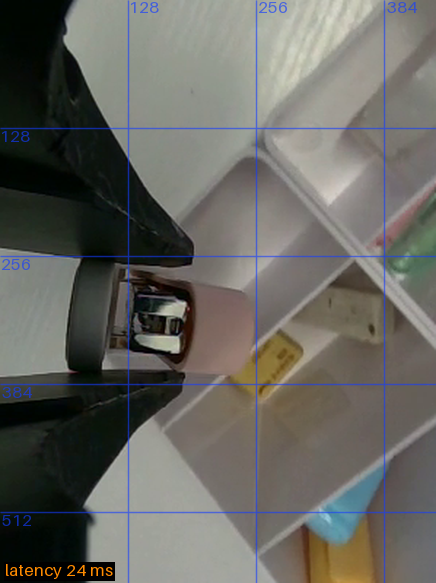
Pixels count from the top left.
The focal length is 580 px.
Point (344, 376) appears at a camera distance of 9.5in.
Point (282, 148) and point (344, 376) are 4.1in apart.
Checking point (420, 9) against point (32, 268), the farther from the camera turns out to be point (420, 9).
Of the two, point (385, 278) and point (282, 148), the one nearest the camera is point (385, 278).
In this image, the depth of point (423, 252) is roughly 10.0in.
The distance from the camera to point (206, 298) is 5.3in.
